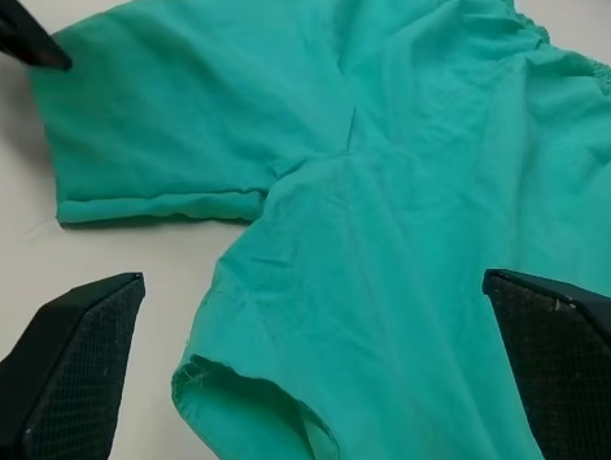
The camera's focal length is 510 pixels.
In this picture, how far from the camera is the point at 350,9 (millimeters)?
Estimated at 357 mm.
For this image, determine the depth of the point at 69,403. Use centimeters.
About 6.4 cm from the camera.
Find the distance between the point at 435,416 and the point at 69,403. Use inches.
Best guess: 5.1 in.
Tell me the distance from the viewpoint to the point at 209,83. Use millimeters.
I'd estimate 273 mm.
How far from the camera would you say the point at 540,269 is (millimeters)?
About 221 mm from the camera.
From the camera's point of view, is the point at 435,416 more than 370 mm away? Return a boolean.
False
